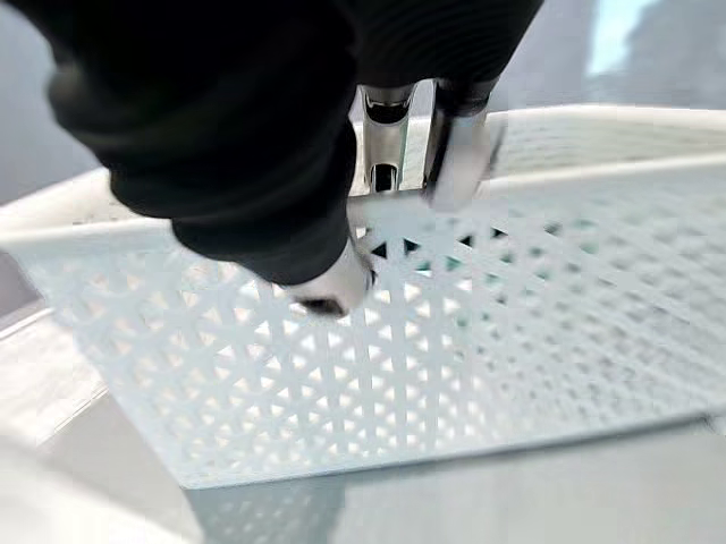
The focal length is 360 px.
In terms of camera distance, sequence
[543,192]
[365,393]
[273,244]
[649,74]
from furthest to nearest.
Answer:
1. [649,74]
2. [365,393]
3. [543,192]
4. [273,244]

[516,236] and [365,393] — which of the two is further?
[365,393]

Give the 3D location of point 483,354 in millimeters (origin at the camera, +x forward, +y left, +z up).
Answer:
(150, -58, -28)

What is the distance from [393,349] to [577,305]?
7.6 cm

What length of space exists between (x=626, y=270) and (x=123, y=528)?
24.2 cm

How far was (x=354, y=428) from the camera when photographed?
0.168 m

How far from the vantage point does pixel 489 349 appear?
5.89 inches

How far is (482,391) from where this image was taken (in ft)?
0.542

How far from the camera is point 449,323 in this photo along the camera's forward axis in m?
0.139

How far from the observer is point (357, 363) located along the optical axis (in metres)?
0.146

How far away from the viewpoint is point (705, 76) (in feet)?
1.293

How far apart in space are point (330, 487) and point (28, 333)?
1.020ft

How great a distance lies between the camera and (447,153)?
93 millimetres

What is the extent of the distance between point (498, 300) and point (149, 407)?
14.7 centimetres

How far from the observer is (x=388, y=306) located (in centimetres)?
13.1

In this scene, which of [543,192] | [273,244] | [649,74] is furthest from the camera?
[649,74]

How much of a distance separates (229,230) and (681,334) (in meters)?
0.200

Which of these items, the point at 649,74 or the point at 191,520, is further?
the point at 649,74

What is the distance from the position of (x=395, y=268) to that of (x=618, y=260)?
85 mm

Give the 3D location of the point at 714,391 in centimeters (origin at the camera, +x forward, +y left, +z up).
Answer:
(18.6, -19.6, -5.5)

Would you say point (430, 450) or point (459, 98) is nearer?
point (459, 98)

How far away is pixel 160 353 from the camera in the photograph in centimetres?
13.4

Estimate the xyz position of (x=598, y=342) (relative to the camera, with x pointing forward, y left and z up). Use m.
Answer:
(0.156, -0.110, -0.024)
